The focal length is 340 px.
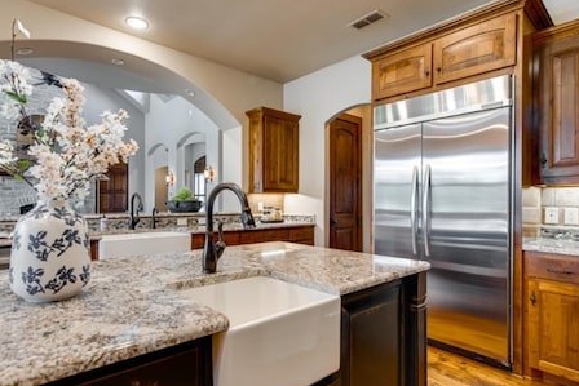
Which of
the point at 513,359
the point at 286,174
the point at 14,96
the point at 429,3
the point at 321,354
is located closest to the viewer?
the point at 14,96

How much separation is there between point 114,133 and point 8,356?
671 mm

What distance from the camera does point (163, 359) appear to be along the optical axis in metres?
0.77

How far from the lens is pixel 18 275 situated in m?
0.90

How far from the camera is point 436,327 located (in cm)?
288

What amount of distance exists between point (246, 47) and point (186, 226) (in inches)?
84.8

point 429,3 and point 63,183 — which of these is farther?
point 429,3

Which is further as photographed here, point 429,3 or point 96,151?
point 429,3

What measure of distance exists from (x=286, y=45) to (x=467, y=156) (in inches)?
85.8

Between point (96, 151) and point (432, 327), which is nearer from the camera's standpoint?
point (96, 151)

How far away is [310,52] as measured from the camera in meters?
3.95

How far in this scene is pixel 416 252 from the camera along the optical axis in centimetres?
298

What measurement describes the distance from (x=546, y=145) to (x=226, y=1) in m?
2.70

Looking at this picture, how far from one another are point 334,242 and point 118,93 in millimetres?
7147

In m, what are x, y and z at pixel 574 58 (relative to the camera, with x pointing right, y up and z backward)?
(1.92, 0.92, -2.56)

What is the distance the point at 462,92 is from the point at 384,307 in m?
2.00

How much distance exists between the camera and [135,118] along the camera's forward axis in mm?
9174

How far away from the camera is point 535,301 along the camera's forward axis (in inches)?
96.3

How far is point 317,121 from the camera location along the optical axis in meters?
4.55

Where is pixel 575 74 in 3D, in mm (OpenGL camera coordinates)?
(1924, 806, -2547)

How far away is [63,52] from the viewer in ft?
10.1

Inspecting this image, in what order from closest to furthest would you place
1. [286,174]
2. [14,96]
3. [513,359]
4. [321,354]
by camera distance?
[14,96], [321,354], [513,359], [286,174]

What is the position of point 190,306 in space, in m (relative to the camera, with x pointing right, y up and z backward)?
(-0.29, -0.33, -0.95)
